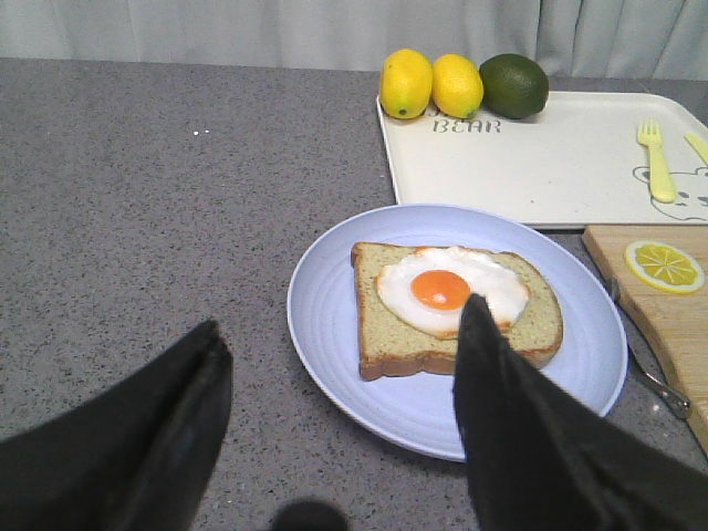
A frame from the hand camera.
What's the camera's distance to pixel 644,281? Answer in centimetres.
41.8 centimetres

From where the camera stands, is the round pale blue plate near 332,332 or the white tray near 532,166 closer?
the round pale blue plate

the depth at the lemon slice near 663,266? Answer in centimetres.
43.0 centimetres

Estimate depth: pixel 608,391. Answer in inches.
12.9 inches

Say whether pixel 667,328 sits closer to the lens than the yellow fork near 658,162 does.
yes

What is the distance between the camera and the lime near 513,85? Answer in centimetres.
61.0 centimetres

